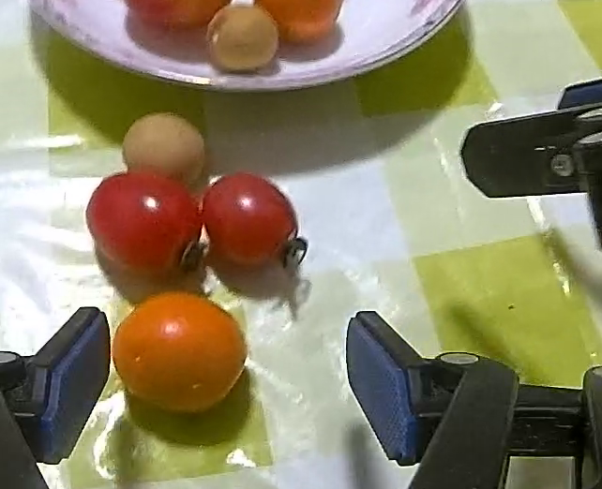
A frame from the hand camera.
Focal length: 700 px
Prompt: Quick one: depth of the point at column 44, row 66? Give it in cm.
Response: 24.3 cm from the camera.

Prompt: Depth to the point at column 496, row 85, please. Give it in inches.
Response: The camera is 10.4 in from the point at column 496, row 85.

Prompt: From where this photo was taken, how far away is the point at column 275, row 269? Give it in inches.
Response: Around 8.5 in.

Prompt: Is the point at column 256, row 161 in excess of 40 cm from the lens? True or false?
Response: False

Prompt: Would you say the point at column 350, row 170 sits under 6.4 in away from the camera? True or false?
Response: False

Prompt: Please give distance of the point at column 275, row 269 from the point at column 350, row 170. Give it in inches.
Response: Looks like 1.8 in.

